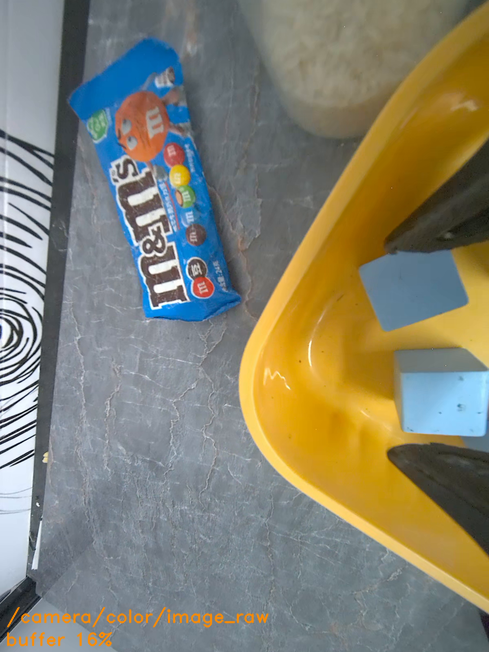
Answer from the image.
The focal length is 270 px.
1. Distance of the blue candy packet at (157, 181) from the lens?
Roughly 15.5cm
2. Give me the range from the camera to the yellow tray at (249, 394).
Roughly 10.4cm
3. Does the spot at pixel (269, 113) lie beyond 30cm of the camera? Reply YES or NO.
NO
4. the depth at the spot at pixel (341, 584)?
Roughly 18.8cm
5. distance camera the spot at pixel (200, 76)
Roughly 15.0cm
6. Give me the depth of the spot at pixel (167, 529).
Roughly 23.2cm
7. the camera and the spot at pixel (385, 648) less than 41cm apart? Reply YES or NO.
YES
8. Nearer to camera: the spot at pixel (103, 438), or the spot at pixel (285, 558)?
The spot at pixel (285, 558)
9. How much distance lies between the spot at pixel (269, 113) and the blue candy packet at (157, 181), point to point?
Roughly 6.2cm
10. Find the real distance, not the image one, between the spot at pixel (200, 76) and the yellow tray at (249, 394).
Roughly 16.0cm
